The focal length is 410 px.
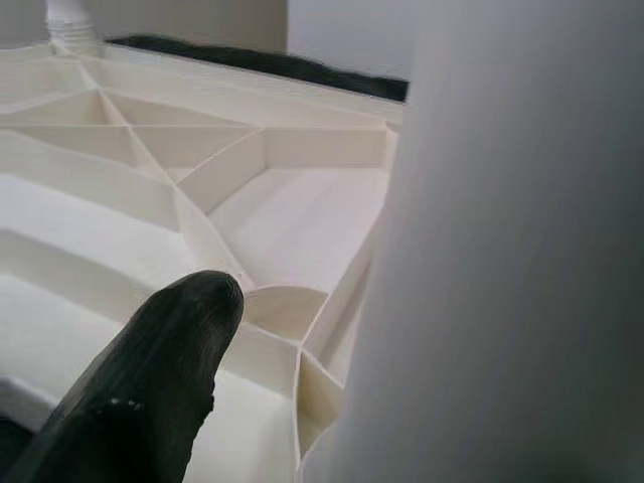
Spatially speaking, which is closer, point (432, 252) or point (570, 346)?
point (570, 346)

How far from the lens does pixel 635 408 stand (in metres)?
0.058

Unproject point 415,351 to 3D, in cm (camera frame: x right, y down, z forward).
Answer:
(1.7, 2.1, 7.4)

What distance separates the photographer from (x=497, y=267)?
61 millimetres

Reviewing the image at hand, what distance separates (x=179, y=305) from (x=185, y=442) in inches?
0.90

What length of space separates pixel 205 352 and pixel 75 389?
2.1 cm

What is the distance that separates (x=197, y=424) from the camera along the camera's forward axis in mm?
69

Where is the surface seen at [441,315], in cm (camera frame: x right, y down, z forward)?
(2.0, 1.4, 7.0)

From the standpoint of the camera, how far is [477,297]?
0.064 metres

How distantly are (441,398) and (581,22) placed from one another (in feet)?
0.205

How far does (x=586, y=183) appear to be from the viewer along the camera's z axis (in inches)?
2.08

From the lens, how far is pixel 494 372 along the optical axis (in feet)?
0.202

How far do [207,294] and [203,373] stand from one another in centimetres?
1.6

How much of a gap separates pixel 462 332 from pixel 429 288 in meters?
0.011

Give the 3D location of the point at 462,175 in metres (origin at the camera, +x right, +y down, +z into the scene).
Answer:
(0.029, -0.012, 0.083)

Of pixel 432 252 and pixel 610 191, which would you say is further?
pixel 432 252

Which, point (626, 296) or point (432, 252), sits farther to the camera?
point (432, 252)

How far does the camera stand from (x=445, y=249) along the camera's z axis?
0.071 m

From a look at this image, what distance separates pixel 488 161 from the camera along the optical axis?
0.250ft

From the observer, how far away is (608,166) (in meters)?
0.051

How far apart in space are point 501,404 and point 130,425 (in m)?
0.055
